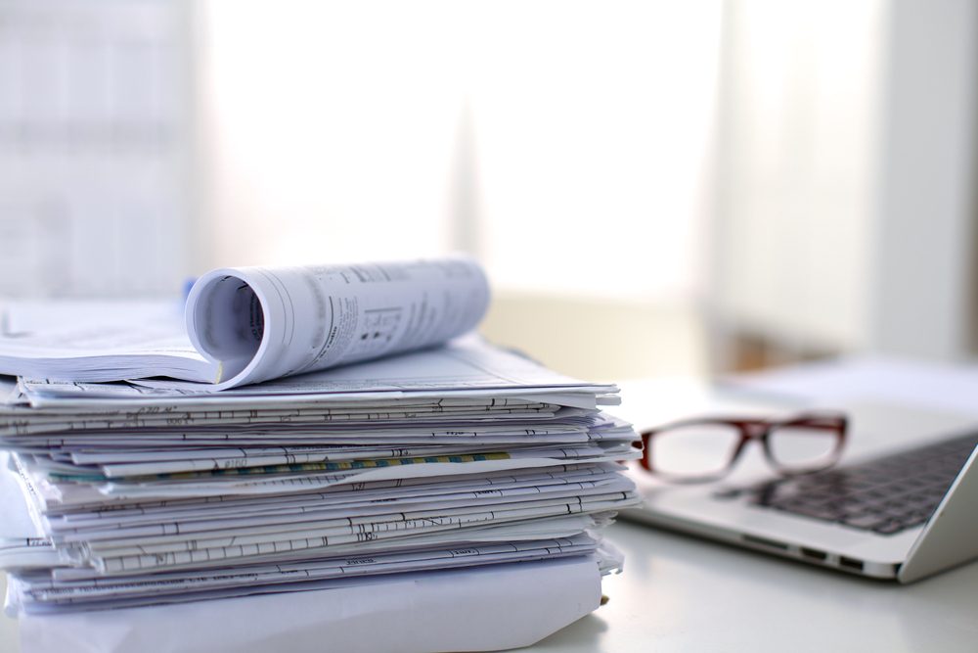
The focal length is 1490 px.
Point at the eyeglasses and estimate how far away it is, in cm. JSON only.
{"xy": [731, 440], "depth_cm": 102.3}
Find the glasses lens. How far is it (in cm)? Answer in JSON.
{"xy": [693, 450], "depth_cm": 98.0}
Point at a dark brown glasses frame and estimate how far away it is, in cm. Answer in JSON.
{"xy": [753, 434], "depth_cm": 92.7}
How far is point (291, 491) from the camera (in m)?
0.665
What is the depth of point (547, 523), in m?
0.706
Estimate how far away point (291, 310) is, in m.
0.672
